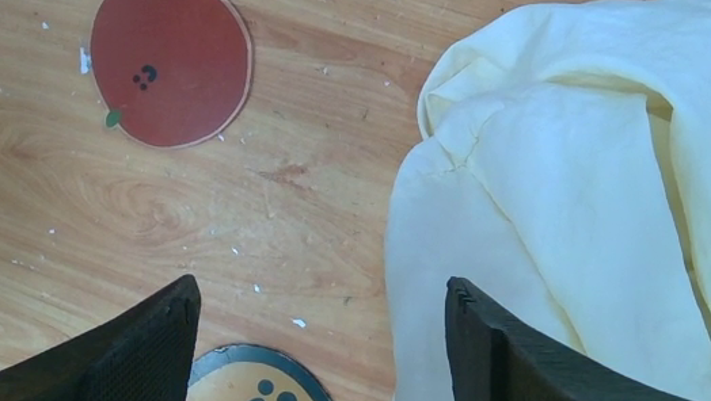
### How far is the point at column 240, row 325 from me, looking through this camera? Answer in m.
0.281 metres

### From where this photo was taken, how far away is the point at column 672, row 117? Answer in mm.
176 millimetres

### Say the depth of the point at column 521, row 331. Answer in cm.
10.7 centimetres

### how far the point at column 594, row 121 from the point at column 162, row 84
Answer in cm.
19.9 centimetres

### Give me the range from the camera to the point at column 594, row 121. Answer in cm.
17.9 centimetres

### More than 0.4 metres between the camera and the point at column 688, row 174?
no

